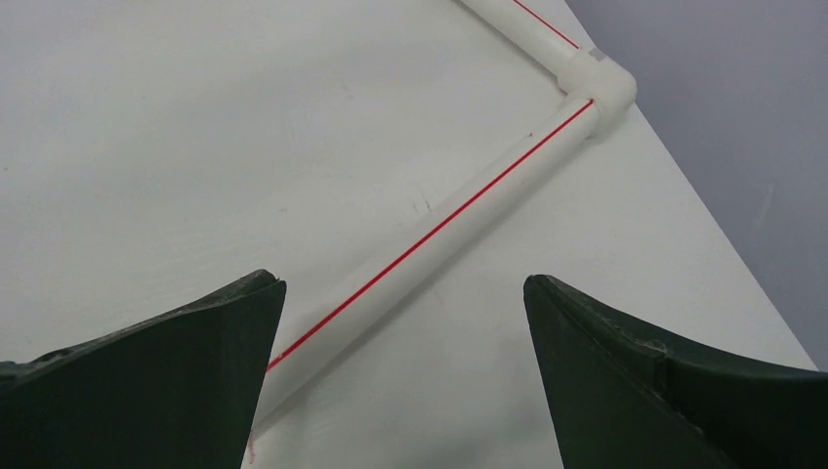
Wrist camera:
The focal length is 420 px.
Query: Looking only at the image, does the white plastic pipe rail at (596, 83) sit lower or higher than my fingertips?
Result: higher
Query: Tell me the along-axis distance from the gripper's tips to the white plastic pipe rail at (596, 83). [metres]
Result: 0.163 m
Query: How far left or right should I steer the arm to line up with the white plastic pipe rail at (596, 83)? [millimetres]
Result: 120 mm to the right
